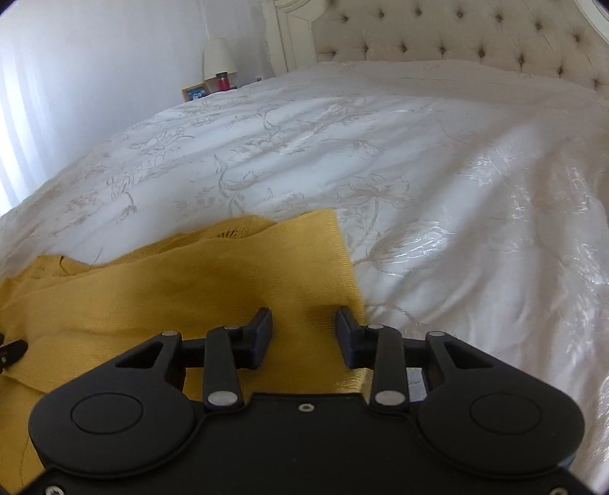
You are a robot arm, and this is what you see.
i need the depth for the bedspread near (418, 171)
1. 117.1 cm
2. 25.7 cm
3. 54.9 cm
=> 2.
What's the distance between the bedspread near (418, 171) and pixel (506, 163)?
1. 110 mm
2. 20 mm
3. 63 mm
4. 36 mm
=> 1.
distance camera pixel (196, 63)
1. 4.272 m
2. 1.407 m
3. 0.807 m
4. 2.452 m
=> 2.
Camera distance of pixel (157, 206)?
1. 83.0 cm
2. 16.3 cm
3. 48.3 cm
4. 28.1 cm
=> 4.
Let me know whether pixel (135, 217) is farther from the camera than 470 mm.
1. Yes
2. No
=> 2.
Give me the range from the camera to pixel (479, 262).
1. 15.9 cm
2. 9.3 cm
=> 1.
